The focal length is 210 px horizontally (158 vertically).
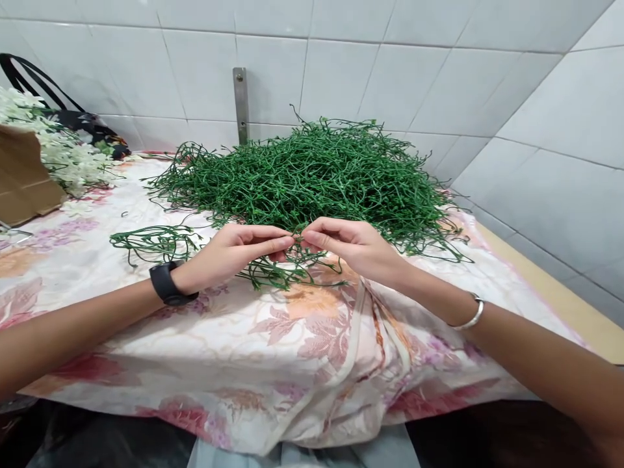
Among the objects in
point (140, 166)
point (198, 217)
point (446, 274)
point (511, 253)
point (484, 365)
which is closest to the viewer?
point (484, 365)

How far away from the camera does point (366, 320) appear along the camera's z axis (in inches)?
8.75

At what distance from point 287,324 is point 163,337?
0.12 m

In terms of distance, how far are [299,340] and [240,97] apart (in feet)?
2.17

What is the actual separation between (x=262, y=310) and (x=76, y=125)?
66.6 centimetres

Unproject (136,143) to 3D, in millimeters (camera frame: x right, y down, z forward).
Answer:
(-523, -357, 537)

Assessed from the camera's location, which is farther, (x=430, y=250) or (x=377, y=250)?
(x=430, y=250)

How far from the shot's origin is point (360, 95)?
1.669ft

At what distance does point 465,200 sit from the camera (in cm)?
70.9

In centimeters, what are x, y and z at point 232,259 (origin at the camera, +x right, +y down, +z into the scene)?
(-7.0, 2.9, 17.2)

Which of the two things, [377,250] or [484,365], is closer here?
[377,250]

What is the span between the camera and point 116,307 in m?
0.14

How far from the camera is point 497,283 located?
30.3cm

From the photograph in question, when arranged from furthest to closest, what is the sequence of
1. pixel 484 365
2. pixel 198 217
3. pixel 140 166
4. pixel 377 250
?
1. pixel 140 166
2. pixel 198 217
3. pixel 484 365
4. pixel 377 250

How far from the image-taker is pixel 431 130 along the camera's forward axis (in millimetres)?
599

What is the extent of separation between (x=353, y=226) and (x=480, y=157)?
0.71 metres

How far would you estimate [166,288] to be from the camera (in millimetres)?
157

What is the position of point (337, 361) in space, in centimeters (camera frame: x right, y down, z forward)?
(2.1, 15.3, 19.5)

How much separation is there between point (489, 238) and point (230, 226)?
0.44m

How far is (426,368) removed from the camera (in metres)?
0.21

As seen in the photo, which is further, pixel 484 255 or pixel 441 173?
pixel 441 173

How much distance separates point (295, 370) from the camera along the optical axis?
206 mm

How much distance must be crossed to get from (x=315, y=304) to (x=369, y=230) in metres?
0.12
